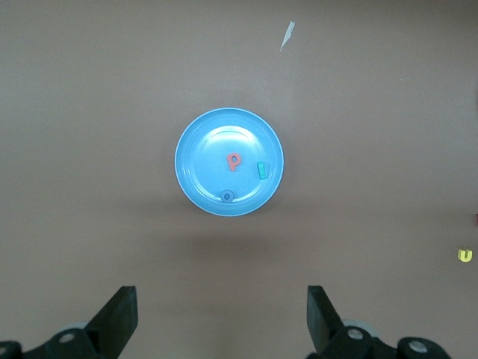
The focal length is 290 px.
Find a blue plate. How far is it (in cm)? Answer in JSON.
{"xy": [229, 156], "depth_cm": 54.5}
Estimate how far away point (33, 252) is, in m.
0.564
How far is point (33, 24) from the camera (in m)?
0.510
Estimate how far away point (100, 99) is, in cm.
53.0
